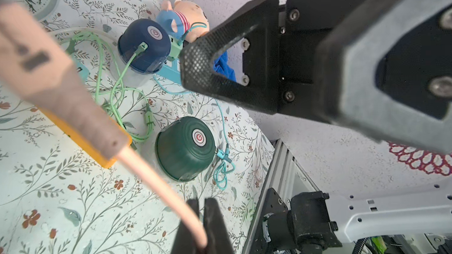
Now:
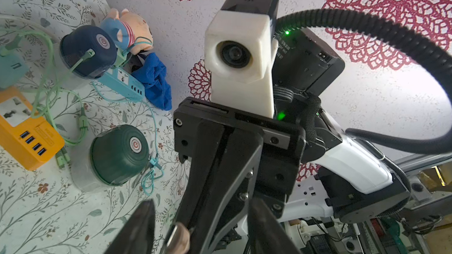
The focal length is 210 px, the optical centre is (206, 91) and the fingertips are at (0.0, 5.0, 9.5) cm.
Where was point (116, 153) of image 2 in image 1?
[179, 149]
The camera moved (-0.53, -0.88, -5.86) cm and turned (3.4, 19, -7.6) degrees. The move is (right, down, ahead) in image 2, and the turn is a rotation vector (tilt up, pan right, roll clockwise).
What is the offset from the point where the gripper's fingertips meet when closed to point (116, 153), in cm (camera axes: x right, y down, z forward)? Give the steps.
Match in image 1: (179, 149)
Lens distortion: small
Without the rotation = (179, 149) rotated by (-3.4, -19, 7.6) degrees = (91, 161)
Parallax in x = 91 − 116 = -25 px
Pixels from centre = 91 − 206 = -115 px
Depth = (focal length × move right − pixels from centre × move ahead) ÷ parallax = (210 × (-0.53) − (-115) × (-5.86)) ÷ (-25) = (-111.3 − 673.9) ÷ (-25) = -785.2 ÷ (-25) = 31.4 cm
Right of the camera ≈ -13.5 cm
Down from the camera ≈ 8.8 cm
Offset = (right, down, depth) − fingertips = (-13.5, 8.8, 31.4) − (0.0, 5.0, 9.5) = (-13.5, 3.8, 21.9) cm
If I closed now, would that point be between the fingertips? no
